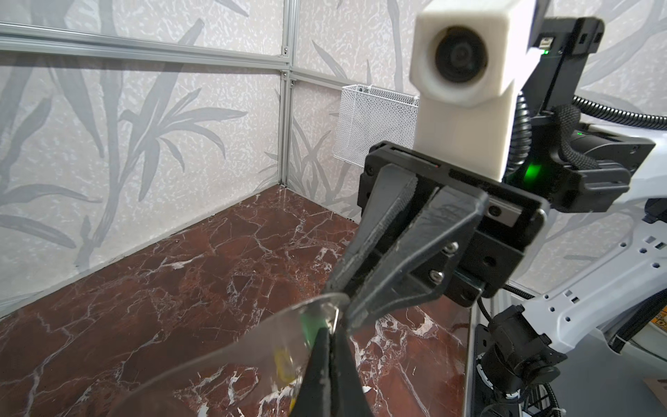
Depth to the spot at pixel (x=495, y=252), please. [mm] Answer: 125
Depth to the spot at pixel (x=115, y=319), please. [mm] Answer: 414
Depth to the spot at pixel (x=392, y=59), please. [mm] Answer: 621
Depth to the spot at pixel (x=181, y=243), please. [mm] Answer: 581
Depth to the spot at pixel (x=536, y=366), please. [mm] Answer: 341
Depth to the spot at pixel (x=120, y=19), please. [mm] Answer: 415
